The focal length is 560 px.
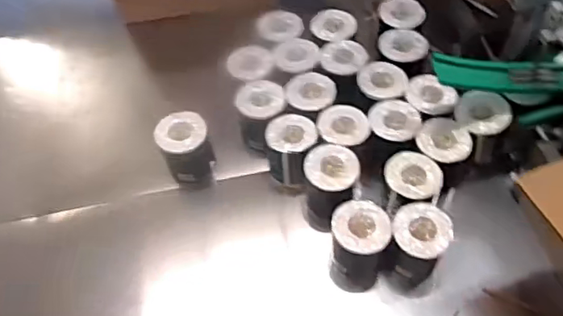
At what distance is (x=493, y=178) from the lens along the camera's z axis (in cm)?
104.7

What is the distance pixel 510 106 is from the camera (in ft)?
3.256

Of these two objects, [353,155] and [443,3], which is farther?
[443,3]

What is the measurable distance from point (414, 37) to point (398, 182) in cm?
36.0

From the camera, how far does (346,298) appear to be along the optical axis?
1.025m

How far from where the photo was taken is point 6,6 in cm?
190.2

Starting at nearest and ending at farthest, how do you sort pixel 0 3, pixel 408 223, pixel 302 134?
pixel 408 223
pixel 302 134
pixel 0 3

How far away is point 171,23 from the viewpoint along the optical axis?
1.244m

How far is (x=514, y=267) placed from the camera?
1017 mm

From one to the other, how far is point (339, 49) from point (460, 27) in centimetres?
24.1

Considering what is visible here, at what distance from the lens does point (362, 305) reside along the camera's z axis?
1009 mm

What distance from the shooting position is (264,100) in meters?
1.060

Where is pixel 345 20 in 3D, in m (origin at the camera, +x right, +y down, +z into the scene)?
(0.133, -0.284, 1.160)

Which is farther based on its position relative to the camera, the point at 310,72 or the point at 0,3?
the point at 0,3

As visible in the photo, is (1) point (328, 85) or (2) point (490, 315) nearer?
(2) point (490, 315)

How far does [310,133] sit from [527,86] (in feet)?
1.297

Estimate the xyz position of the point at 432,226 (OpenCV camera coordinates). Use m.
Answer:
(0.239, 0.108, 0.885)

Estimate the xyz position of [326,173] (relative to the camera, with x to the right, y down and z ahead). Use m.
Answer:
(0.076, 0.027, 0.952)

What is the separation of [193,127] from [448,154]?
458 mm

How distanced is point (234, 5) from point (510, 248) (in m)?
0.750

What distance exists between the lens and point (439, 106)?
102.7 centimetres

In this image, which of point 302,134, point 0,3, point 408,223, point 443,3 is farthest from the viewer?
point 0,3

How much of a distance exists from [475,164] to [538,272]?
0.224 m
